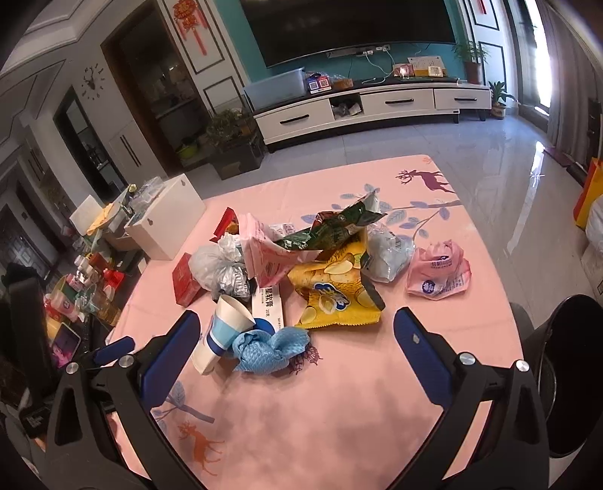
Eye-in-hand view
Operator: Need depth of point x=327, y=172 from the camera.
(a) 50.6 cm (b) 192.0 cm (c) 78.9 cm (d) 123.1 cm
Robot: a
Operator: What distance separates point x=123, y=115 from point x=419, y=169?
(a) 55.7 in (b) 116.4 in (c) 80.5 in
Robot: b
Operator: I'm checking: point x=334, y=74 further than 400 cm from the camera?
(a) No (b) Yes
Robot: a
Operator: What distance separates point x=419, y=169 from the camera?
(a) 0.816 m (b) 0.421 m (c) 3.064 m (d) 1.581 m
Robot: b
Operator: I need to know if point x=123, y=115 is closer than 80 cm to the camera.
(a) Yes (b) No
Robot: b
